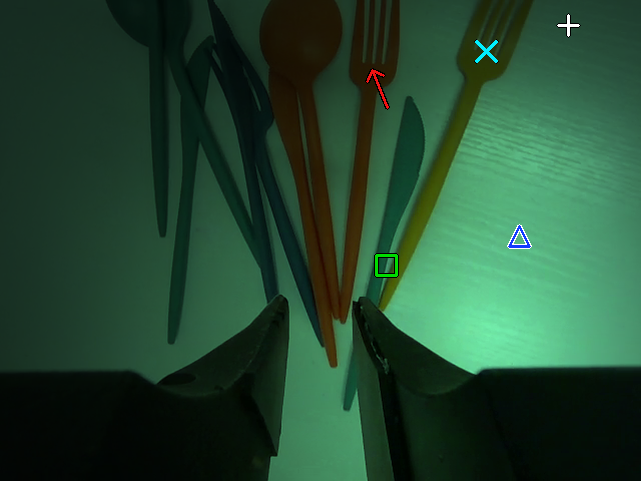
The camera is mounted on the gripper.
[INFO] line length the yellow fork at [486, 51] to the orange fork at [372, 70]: 5.2 cm
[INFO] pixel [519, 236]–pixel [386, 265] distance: 7.0 cm
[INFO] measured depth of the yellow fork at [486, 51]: 17.7 cm
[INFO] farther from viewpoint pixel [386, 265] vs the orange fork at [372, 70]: pixel [386, 265]
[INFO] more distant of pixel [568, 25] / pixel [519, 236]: pixel [519, 236]
